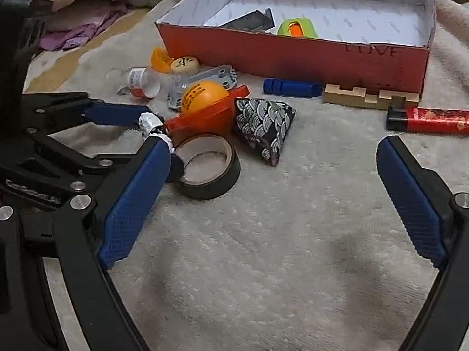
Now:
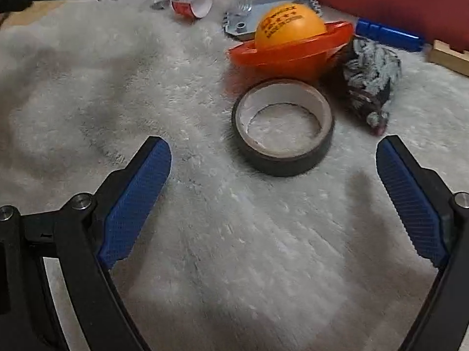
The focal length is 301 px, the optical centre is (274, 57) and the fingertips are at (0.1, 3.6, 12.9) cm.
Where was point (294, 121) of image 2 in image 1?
[213, 163]
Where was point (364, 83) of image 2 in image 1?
[252, 129]
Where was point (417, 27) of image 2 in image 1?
[316, 76]
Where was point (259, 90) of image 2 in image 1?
[186, 145]
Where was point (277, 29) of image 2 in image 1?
[191, 102]
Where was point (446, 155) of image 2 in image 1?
[333, 173]
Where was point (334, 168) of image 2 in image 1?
[241, 192]
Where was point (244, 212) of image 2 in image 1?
[178, 224]
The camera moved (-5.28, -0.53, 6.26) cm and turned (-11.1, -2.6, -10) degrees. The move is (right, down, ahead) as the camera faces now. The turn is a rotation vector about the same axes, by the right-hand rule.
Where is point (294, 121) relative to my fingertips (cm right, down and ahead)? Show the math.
Match in image 1: (213, 163)
Lens distortion: too large to triangulate
Depth by eye ~ 15.3 cm
Right of the camera = (x - centre x) * depth / focal length = (294 - 274) * 15.3 / 301 = 1.0 cm
Down from the camera = (y - centre y) * depth / focal length = (121 - 57) * 15.3 / 301 = 3.3 cm
From the fingertips = (right, down, depth) - fingertips = (1.0, 3.3, 15.3) - (0.1, 3.6, 12.9) = (0.9, -0.3, 2.4) cm
Between the fingers? no
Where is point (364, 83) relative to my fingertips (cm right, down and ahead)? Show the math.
Match in image 1: (252, 129)
Lens distortion: small
Corrected for the turn = (252, 129) rotated by (11.1, 2.6, 10) degrees = (259, 66)
Disparity in x = 259 - 364 = -105 px
Pixels from centre = 259 - 274 = -15 px
Depth = (focal length * move right - pixels from centre * move ahead) / disparity = (301 * (-5.28) - (-15) * 6.26) / (-105) = (-1589.28 - (-93.9)) / (-105) = -1495.38 / (-105) = 14.2 cm
Right of the camera = (x - centre x) * depth / focal length = (364 - 274) * 14.2 / 301 = 4.2 cm
Down from the camera = (y - centre y) * depth / focal length = (83 - 57) * 14.2 / 301 = 1.2 cm
From the fingertips = (right, down, depth) - fingertips = (4.2, 1.2, 14.2) - (0.1, 3.6, 12.9) = (4.1, -2.4, 1.3) cm
Between the fingers? no
